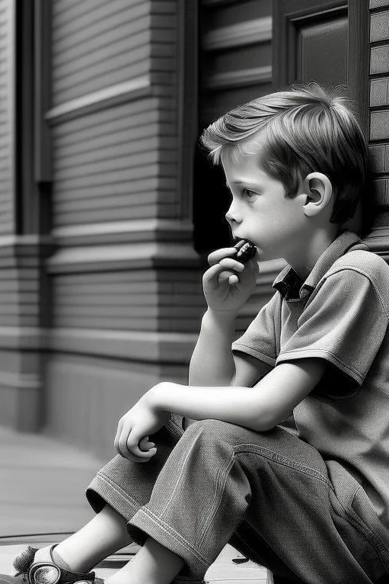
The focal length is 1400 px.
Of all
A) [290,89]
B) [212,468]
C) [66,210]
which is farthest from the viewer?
[66,210]

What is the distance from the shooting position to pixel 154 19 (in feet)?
22.5

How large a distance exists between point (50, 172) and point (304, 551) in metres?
5.63

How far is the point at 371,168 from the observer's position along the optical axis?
362 cm

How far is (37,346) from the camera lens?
8.65 metres

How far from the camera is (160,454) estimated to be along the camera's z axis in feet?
10.8

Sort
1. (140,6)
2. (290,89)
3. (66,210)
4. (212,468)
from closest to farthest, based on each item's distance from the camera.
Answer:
1. (212,468)
2. (290,89)
3. (140,6)
4. (66,210)

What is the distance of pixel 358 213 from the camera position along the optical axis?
3.64m

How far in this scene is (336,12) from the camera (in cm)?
500

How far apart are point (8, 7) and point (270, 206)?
19.4 feet

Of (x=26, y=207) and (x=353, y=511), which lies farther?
(x=26, y=207)

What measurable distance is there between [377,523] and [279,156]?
886 millimetres

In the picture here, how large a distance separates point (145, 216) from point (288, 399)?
12.8ft

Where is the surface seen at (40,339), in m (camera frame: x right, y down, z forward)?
(-0.95, 0.29, 8.64)

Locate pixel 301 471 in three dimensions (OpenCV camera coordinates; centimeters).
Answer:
(24, 40, 315)

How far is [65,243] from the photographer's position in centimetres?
827

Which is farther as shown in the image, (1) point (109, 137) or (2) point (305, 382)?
(1) point (109, 137)

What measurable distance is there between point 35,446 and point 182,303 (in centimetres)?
176

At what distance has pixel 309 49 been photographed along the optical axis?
518 centimetres

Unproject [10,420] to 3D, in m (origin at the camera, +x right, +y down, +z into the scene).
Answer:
(-1.18, 0.82, 8.96)

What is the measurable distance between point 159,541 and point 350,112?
119cm

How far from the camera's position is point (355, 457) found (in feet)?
10.7

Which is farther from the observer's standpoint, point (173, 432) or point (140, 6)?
point (140, 6)
